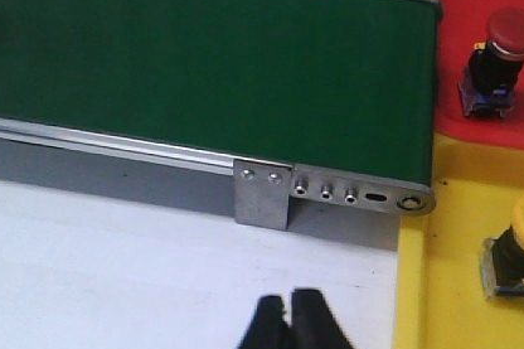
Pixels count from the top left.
1. Suppose the camera were aimed squarely at the metal bracket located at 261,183. Which way, right or left, should it pan to center the red cap located at 517,29?
right
2. If your eyes travel up the frame, which of the metal bracket or the red cap located at 517,29 is the final one they meet?
the red cap
3. If the image were spun a whole turn in its own plane, would the red cap located at 517,29 lie to the right or left of the metal bracket?
right
4. Would the red cap located at 517,29 have a bigger row number than the metal bracket in an image array where row 0 is the top?
no
